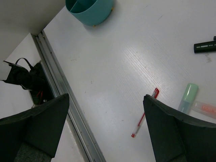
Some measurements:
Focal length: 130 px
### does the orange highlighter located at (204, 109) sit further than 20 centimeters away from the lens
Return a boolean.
True

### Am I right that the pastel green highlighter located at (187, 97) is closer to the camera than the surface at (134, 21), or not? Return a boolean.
True

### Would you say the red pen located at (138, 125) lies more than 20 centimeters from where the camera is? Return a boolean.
True

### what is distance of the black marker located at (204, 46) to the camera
31.9 centimeters.

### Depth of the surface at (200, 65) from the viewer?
32.7 centimeters.

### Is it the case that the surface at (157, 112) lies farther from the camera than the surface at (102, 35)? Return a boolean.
False

